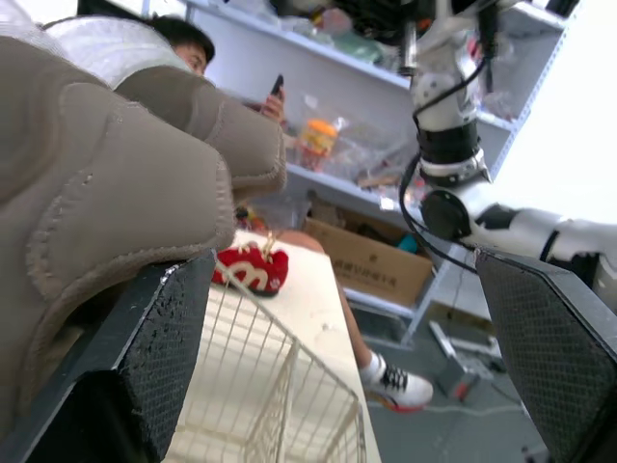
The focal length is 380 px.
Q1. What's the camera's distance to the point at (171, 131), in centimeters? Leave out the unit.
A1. 9.7

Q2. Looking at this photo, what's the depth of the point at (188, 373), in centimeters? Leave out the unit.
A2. 8.1

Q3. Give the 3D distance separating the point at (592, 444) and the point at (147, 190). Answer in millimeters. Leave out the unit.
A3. 95

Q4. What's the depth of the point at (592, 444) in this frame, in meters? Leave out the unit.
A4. 0.062

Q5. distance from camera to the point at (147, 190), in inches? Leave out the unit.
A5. 3.2

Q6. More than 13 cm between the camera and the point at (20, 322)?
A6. no

